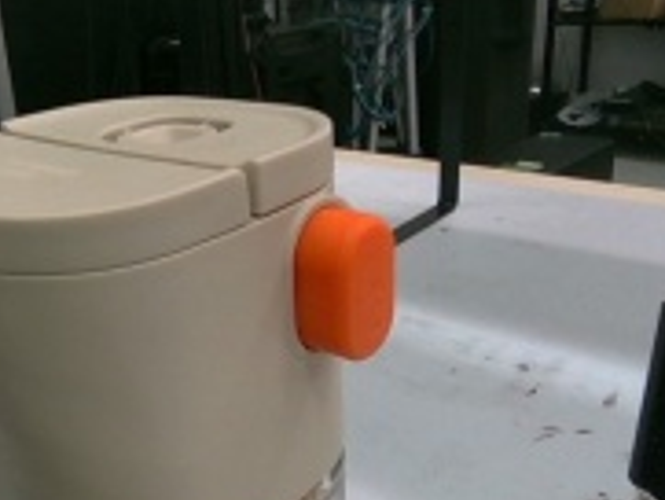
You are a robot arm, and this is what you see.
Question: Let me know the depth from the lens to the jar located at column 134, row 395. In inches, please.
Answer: 3.7 in

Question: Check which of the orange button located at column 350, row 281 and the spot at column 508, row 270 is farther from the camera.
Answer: the spot at column 508, row 270

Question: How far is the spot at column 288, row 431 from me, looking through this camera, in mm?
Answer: 113 mm

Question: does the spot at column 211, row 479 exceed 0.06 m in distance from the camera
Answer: yes

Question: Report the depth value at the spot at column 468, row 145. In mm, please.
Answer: 2498 mm

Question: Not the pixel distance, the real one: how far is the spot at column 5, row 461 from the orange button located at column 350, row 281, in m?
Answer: 0.051 m

